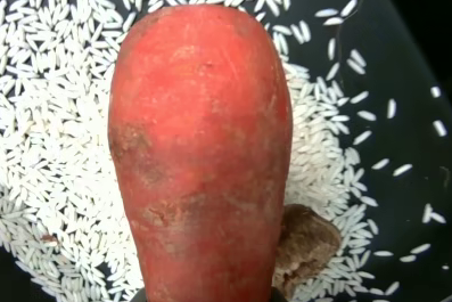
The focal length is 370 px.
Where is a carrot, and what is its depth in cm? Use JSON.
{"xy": [200, 129], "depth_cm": 6.8}
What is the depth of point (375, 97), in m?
0.130
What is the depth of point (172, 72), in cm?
6.8
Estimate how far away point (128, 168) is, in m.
0.075
